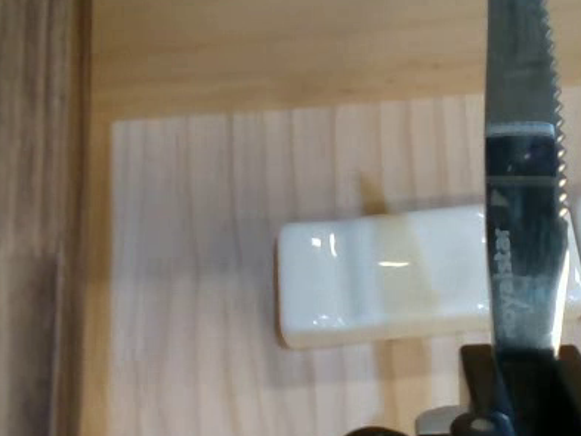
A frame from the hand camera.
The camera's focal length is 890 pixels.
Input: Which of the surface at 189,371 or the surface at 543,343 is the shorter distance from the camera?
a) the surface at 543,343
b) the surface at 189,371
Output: a)
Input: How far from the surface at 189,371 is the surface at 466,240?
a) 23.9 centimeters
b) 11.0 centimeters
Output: b)
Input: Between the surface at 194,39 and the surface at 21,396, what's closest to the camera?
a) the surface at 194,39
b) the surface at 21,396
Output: b)
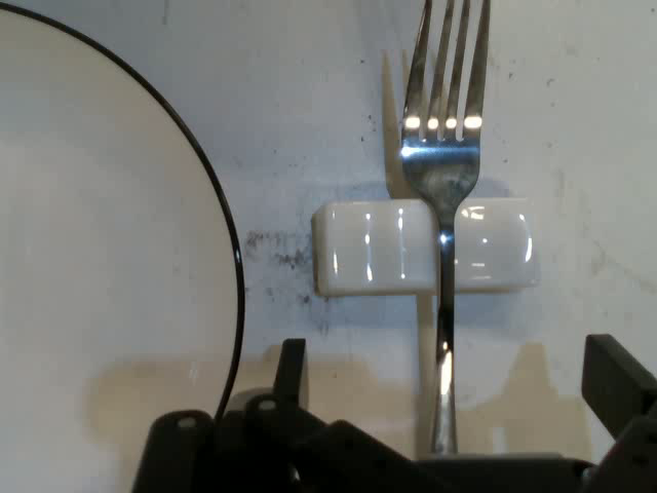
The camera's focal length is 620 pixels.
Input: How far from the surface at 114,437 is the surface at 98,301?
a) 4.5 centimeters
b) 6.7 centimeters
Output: a)
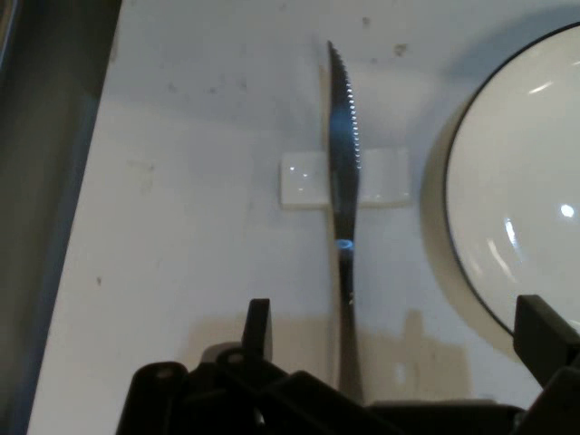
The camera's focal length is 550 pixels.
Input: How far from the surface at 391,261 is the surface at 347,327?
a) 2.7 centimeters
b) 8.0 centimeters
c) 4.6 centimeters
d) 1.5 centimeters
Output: c)
